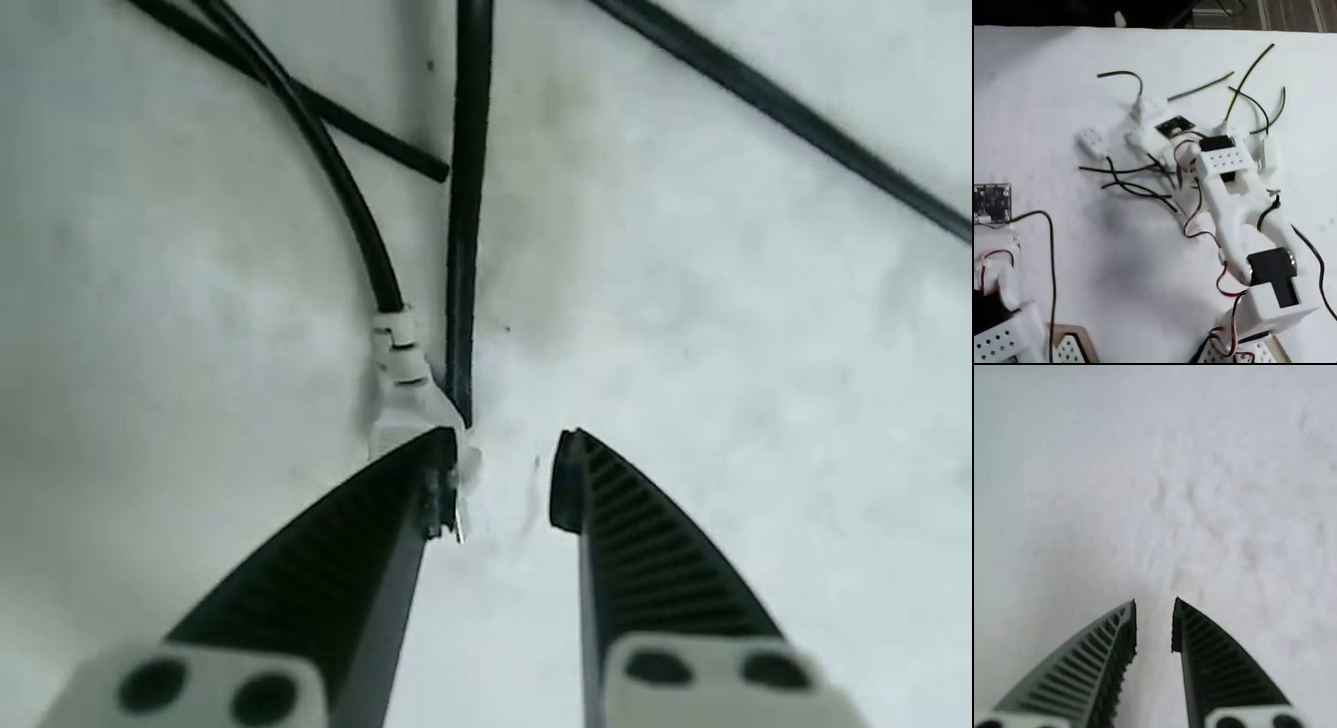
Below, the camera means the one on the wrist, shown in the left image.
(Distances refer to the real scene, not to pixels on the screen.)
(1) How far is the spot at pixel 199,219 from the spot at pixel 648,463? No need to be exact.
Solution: 10cm.
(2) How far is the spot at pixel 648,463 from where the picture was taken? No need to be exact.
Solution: 15cm.
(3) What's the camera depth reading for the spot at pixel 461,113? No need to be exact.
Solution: 11cm.
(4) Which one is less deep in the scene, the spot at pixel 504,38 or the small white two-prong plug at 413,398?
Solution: The spot at pixel 504,38.
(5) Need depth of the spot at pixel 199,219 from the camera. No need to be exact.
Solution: 13cm.
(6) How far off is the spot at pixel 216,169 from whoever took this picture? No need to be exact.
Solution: 12cm.
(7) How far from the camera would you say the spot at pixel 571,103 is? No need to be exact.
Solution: 11cm.
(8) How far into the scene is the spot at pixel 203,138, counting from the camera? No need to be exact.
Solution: 12cm.
